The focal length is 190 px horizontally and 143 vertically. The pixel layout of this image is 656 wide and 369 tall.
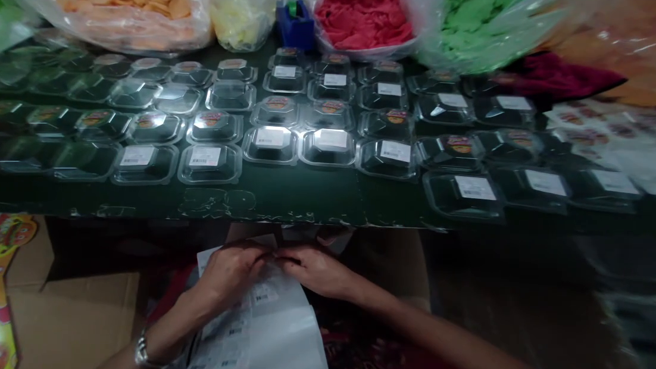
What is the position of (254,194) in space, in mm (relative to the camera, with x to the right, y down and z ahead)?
(-96, 18, 231)

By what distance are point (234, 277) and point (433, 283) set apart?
106.6cm

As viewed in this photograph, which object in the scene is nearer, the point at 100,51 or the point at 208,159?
the point at 208,159

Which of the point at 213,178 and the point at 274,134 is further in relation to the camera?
the point at 274,134

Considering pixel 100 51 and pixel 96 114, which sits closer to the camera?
pixel 96 114

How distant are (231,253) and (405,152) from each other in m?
0.291

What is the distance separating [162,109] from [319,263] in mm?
409

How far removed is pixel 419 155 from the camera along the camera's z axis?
1.092 feet

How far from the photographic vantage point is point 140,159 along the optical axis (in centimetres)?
17.9

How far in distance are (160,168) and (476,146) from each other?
48.3cm

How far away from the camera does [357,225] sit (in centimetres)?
25.9

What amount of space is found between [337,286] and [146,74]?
0.568 m

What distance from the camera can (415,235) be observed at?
0.459m

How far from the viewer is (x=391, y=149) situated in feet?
0.959

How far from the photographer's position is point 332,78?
0.338 meters

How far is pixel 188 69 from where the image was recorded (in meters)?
0.266

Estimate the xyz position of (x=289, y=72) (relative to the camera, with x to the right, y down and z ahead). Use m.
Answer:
(-0.067, -0.273, 0.324)

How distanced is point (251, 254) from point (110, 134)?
327mm

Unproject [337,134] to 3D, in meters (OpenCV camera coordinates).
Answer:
(0.011, -0.095, 0.280)

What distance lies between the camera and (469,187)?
299mm

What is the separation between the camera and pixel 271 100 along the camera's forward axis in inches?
10.99
